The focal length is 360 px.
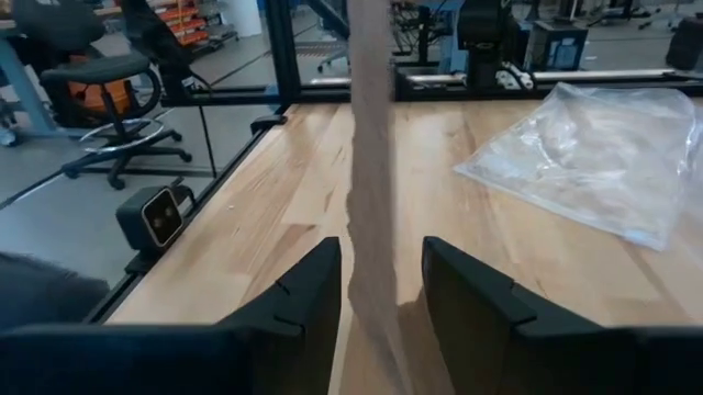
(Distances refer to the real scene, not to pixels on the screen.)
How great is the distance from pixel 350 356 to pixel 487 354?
178 millimetres

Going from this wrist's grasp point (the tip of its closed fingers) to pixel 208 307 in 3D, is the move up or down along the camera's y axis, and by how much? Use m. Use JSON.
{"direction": "down", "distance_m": 0.067}

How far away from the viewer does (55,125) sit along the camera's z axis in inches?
95.89

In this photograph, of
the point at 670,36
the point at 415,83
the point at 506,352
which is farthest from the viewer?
the point at 670,36

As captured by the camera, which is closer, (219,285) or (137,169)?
(219,285)

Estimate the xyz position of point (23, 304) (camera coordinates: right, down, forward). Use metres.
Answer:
(-0.443, 0.149, 0.480)

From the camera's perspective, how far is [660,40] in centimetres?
377.8

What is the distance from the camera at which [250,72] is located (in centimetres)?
357.4

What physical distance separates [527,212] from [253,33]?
5.685m

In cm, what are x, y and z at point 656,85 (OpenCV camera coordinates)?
(52.0, -18.7, 59.9)

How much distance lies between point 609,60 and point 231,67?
3747 millimetres

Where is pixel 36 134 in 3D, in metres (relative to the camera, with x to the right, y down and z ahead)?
(-2.189, -0.425, 2.466)

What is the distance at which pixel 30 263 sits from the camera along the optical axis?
51.9cm

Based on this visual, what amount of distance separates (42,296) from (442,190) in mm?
562

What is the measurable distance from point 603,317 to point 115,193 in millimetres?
2086

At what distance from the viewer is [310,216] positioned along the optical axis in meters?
0.366

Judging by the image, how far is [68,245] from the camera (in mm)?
1473

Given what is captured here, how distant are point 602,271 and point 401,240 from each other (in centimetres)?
15.9

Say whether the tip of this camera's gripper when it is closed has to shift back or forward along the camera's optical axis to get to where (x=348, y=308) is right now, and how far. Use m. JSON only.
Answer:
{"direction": "forward", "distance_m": 0.153}

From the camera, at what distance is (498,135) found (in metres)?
0.508

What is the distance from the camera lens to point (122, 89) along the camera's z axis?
7.558 ft

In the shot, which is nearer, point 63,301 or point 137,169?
point 63,301

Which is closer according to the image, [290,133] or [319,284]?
[319,284]

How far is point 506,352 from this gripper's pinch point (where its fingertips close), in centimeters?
5.1

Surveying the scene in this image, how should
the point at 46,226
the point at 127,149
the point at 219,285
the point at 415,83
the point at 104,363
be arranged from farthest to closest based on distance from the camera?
1. the point at 127,149
2. the point at 46,226
3. the point at 415,83
4. the point at 219,285
5. the point at 104,363

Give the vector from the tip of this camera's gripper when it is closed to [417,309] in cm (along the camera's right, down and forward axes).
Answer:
(3.9, 6.5, 14.8)

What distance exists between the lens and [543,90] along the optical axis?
0.617 m
